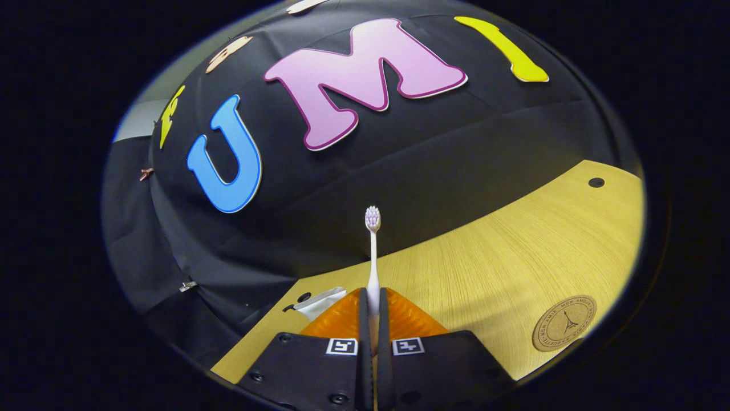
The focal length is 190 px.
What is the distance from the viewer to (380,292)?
13.0 cm

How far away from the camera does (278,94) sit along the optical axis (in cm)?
28.0

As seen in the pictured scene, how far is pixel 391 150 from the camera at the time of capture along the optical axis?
0.330m

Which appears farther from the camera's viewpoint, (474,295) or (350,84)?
(350,84)

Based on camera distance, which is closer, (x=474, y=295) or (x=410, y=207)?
(x=474, y=295)

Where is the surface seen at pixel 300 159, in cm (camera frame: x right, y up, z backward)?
(-13.7, 12.1, -35.1)

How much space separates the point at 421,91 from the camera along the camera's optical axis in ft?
0.859

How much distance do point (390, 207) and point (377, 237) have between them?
99 millimetres

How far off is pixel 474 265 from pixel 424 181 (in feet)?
0.685

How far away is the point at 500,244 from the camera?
0.271 m

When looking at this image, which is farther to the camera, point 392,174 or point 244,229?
point 244,229

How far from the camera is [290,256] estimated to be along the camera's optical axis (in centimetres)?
51.5

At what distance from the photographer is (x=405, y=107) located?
0.283m

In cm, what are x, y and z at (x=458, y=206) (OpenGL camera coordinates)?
(20.7, 1.2, -37.4)

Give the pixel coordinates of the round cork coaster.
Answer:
[564,330]

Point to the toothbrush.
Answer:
[372,251]

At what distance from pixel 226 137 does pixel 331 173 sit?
1.011ft

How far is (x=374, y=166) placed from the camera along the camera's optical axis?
1.149 ft

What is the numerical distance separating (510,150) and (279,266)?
0.744 meters
